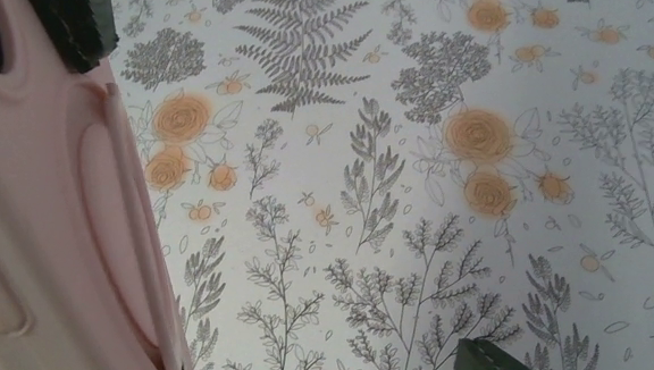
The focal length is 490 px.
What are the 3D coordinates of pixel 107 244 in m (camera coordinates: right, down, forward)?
(-0.032, 0.009, 0.070)

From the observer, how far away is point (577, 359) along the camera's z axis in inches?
9.74

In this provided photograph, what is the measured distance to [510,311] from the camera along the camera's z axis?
260 mm

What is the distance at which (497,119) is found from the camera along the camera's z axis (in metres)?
0.32

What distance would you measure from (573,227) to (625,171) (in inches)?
2.02

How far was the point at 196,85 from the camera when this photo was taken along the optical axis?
1.127 feet

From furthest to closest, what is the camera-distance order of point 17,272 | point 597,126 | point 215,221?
point 597,126 > point 215,221 > point 17,272

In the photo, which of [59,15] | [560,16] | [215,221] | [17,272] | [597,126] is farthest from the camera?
[560,16]

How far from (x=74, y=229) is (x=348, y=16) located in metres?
0.34

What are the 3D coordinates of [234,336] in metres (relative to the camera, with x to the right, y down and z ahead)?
(-0.050, 0.082, 0.259)

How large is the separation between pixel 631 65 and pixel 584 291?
0.549 feet

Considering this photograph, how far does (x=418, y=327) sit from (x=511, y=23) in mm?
231

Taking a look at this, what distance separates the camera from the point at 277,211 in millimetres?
294

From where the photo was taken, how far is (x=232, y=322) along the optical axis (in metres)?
0.26

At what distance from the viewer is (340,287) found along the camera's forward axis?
0.884ft

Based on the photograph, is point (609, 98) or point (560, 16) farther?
point (560, 16)

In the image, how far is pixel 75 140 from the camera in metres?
0.07

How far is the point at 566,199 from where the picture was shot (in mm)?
290

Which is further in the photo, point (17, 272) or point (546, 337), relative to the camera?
point (546, 337)

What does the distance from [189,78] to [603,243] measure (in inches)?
11.16

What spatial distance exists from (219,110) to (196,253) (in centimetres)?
10.4

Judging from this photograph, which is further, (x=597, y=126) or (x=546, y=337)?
(x=597, y=126)

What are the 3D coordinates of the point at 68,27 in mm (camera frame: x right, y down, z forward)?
(-39, -24, 72)
